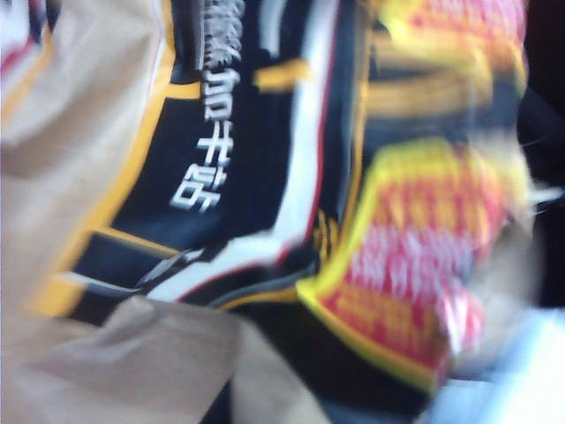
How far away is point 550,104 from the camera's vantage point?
1.293ft
